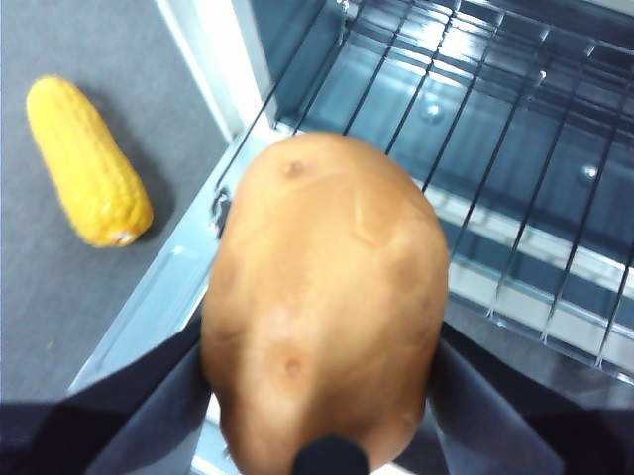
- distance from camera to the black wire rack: 25.5 cm
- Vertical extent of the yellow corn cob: 3.7 cm
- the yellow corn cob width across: 4.3 cm
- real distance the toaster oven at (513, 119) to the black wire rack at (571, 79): 3.6 cm
